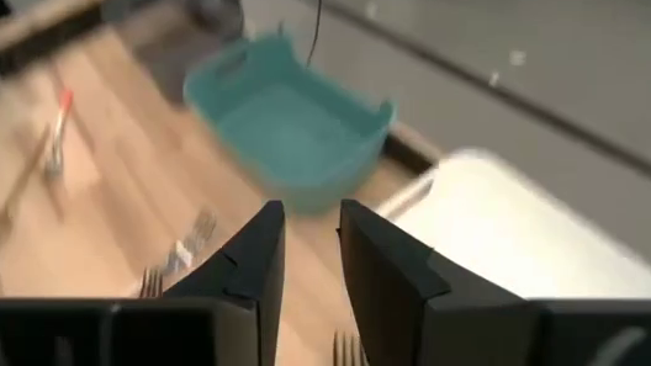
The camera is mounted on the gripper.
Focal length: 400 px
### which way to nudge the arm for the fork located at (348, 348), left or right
right

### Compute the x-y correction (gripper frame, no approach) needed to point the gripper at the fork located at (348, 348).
4.5 cm to the right, then 20.6 cm down

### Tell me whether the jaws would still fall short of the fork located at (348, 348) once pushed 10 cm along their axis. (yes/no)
Yes

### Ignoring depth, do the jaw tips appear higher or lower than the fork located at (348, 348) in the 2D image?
Higher

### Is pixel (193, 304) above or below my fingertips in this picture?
Below

